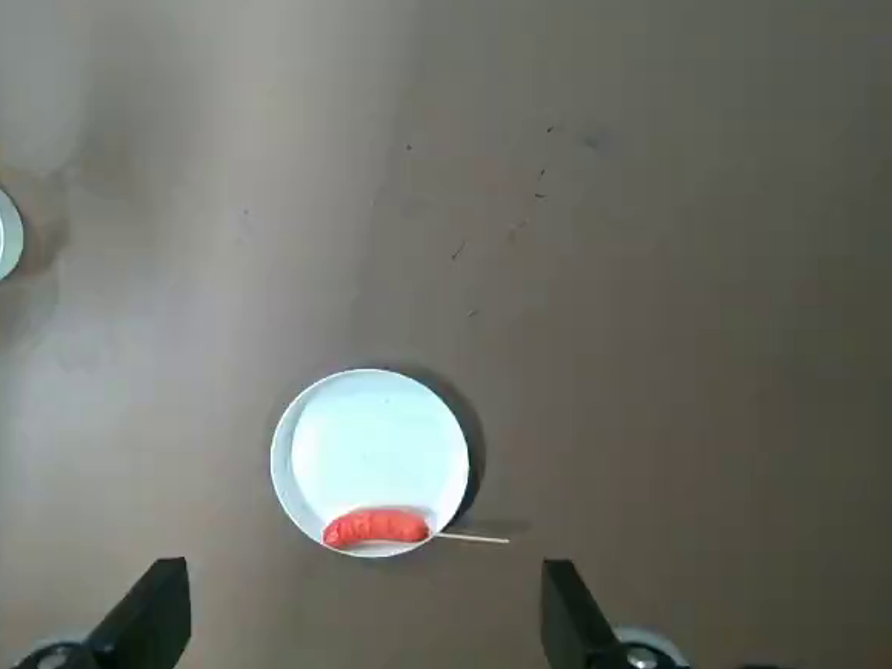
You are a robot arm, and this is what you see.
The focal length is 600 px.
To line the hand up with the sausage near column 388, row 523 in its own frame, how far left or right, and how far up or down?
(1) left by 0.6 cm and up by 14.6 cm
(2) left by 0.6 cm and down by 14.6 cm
2
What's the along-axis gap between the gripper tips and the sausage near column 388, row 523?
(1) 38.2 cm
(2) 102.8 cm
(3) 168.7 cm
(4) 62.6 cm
1
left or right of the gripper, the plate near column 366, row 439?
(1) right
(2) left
2
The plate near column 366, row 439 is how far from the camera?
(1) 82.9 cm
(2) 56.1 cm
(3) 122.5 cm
2
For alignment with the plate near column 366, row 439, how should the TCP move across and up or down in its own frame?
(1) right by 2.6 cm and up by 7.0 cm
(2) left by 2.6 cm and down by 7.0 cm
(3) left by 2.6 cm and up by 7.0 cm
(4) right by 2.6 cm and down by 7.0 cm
2
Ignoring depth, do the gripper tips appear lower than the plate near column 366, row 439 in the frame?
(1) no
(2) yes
2
